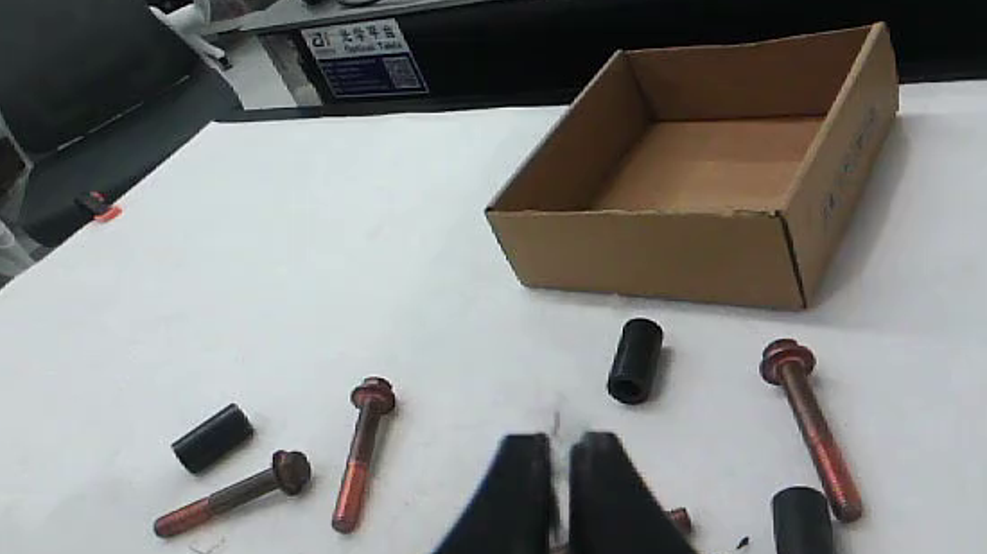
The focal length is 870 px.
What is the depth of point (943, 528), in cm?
27.0
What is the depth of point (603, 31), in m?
0.616
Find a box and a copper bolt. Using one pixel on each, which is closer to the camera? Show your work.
Box: at (698, 178), depth ≈ 46.4 cm
Copper bolt: at (372, 395), depth ≈ 39.5 cm
Comparison: 39.5 < 46.4
Closer: copper bolt
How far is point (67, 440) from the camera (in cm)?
47.3
